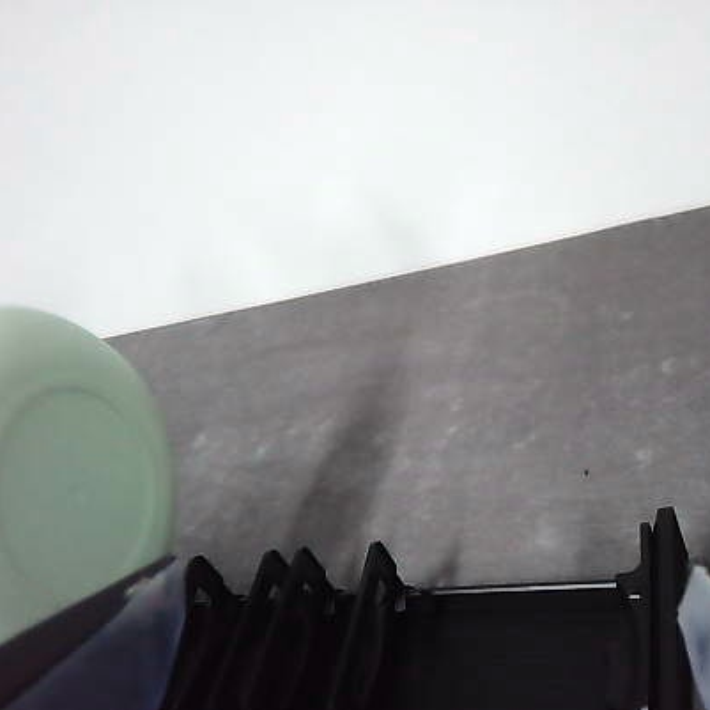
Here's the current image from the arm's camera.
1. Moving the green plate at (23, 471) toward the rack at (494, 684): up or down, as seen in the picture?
down
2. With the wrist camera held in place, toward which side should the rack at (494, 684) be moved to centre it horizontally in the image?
left
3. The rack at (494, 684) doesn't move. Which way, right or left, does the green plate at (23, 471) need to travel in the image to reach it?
right
